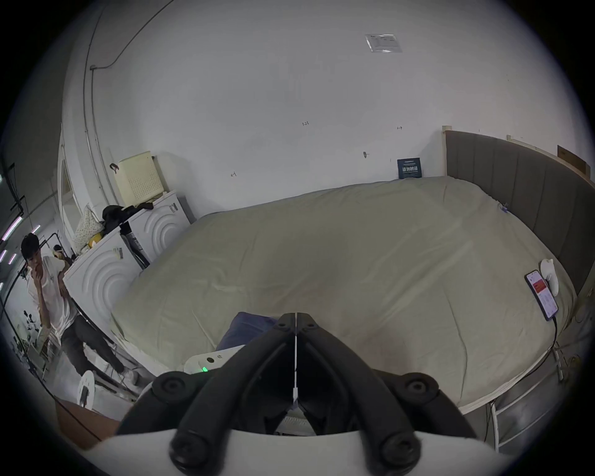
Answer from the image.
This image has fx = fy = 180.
[INFO] the point at 262,206 z-depth: 118.3 cm
[INFO] the point at 341,274 to the point at 246,261 dist: 34.8 cm
[INFO] the point at 246,261 distance from lens: 62.6 cm
[INFO] closer to viewer the point at 400,215 vs the point at 341,274: the point at 341,274
